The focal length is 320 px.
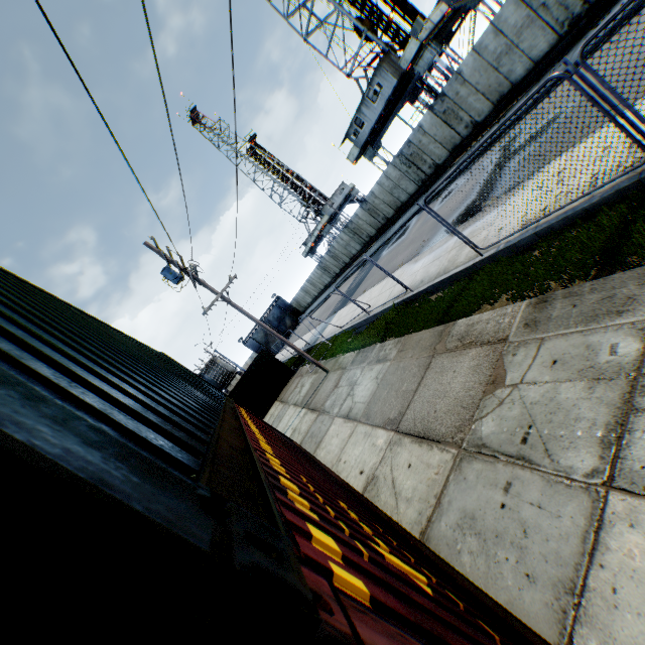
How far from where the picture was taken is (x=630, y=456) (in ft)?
9.69

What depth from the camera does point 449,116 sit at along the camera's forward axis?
753 inches

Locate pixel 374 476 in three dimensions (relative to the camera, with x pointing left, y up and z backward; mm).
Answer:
(-1023, -3031, -6359)

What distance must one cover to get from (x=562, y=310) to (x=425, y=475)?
3.25 m

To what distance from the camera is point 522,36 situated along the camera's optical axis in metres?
14.7

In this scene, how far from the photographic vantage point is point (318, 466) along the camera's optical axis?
24.0ft

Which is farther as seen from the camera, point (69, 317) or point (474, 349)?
point (474, 349)

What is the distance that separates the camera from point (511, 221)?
8234 mm

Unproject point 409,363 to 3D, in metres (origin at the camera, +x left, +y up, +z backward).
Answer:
(-2.21, -1.03, -8.17)

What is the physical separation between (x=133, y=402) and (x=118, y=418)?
381mm

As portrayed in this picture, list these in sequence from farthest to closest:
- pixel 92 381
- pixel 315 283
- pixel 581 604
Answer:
pixel 315 283 > pixel 581 604 > pixel 92 381

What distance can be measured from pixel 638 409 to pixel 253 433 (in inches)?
169

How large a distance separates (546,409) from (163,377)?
4488 millimetres

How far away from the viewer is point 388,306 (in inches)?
520

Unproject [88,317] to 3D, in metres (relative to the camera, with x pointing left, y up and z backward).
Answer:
(3.40, 0.07, -4.68)

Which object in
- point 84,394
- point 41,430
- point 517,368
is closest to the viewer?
point 41,430

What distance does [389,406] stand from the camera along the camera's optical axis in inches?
301

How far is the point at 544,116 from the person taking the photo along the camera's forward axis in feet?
38.9

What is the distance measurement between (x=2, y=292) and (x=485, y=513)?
195 inches

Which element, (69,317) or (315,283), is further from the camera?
(315,283)

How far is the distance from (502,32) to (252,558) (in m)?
21.6

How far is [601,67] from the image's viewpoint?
1010cm

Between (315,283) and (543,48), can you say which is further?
(315,283)
